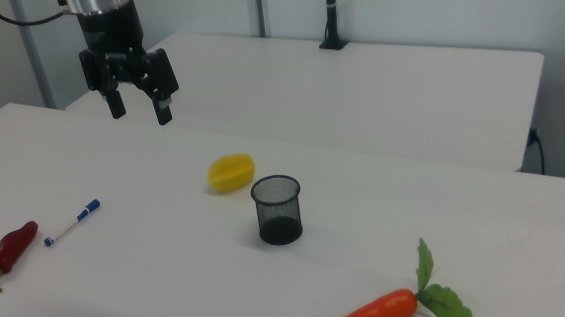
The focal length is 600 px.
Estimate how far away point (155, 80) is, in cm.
77.8
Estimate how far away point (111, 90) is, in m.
0.859
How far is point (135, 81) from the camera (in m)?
0.793
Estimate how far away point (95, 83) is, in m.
0.855
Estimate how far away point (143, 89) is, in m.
0.799
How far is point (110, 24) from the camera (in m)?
0.750
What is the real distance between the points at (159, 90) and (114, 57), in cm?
8.0
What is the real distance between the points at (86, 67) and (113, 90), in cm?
4.8
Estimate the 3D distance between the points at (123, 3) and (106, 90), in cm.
13.9
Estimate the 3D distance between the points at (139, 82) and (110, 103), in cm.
9.2
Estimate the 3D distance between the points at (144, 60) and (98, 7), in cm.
8.9
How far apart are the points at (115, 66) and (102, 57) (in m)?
0.024
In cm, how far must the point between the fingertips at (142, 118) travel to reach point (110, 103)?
5.3
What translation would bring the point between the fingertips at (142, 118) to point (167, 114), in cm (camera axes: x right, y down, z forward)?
4.1, -0.3, -4.1
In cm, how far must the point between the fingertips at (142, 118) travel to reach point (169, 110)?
5.9
